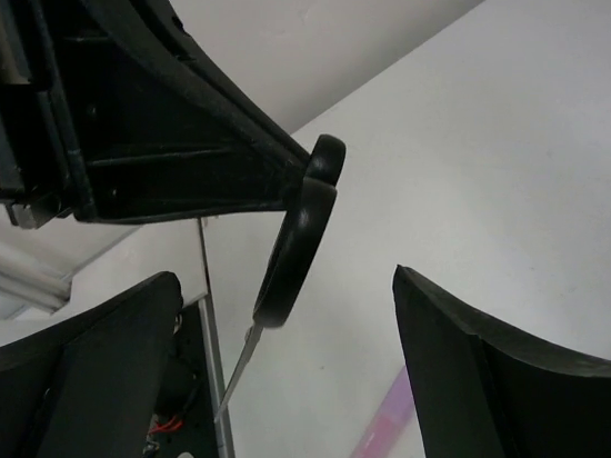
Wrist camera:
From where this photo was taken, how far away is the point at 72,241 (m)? 0.713 meters
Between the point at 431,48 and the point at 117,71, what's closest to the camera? the point at 117,71
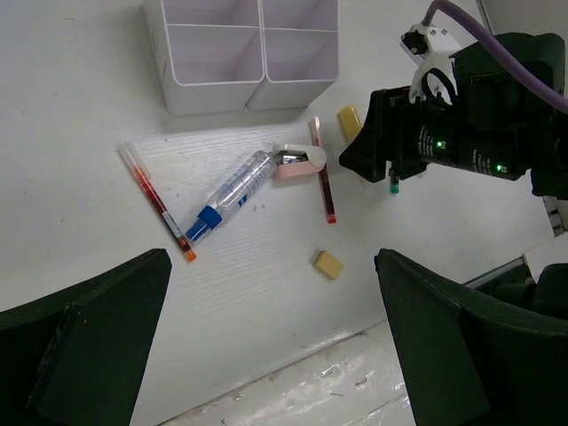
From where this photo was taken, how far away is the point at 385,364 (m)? 0.439 meters
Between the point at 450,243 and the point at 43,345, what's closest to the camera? the point at 43,345
